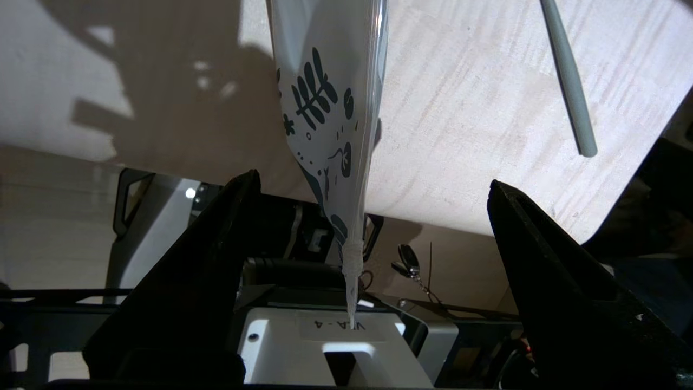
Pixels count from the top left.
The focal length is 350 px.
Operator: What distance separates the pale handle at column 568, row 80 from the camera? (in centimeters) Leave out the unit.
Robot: 23.4
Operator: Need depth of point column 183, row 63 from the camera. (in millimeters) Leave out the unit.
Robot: 162
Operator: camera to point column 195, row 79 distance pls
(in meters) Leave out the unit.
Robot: 0.167
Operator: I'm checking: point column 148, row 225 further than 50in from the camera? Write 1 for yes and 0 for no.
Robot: 0
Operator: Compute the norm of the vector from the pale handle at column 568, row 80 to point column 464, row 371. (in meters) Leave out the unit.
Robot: 0.454
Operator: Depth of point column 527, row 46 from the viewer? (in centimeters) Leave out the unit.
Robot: 21.6
